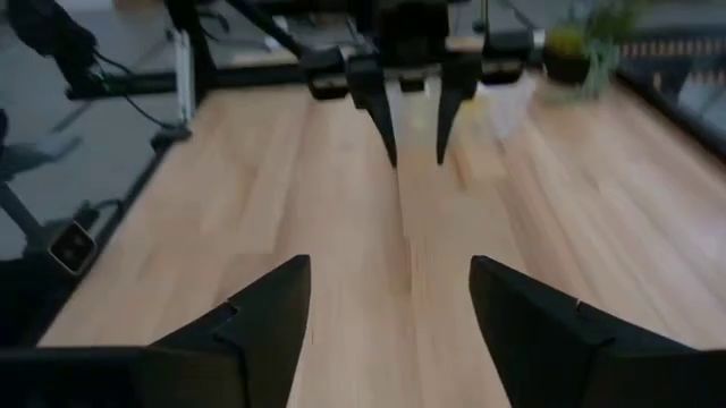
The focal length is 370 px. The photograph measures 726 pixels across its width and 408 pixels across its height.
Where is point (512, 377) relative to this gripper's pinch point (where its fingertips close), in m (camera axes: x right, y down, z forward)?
(0.024, 0.021, -0.026)

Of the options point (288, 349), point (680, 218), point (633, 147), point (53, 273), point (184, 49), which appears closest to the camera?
point (288, 349)

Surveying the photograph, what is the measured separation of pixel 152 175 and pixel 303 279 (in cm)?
50.6

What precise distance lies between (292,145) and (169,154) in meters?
0.186

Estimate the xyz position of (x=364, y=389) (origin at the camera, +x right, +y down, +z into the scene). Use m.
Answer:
(0.003, 0.139, 0.280)

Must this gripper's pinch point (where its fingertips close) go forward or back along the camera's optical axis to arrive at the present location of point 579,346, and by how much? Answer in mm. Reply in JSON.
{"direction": "back", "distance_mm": 47}

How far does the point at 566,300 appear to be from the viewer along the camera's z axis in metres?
0.076

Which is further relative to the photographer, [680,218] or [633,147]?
[633,147]

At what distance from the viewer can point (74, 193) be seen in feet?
1.634

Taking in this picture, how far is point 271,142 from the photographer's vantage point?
0.552 metres

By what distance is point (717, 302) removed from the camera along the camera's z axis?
31.3cm

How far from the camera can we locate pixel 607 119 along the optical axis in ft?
1.756

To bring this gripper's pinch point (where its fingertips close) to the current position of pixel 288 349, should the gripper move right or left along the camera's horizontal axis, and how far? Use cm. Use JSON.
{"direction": "left", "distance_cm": 2.7}

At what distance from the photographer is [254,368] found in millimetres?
63

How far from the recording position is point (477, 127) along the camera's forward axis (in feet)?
1.681

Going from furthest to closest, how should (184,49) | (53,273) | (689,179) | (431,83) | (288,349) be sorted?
(184,49)
(689,179)
(53,273)
(431,83)
(288,349)

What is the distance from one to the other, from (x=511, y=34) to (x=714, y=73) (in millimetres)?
3128

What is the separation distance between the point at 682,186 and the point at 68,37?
3.144 feet

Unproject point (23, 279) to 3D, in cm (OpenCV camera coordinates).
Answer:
(-33.3, 7.1, 35.8)

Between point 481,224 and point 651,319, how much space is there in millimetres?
165

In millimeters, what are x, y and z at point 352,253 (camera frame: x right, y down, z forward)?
(-9, 48, 381)

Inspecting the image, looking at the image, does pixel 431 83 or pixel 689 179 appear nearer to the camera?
pixel 431 83

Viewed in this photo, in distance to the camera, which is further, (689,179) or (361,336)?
(689,179)

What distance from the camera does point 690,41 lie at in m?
2.771

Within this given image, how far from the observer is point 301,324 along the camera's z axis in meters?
0.092

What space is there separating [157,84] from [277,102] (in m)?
0.258

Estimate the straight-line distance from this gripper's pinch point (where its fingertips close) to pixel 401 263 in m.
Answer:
0.262
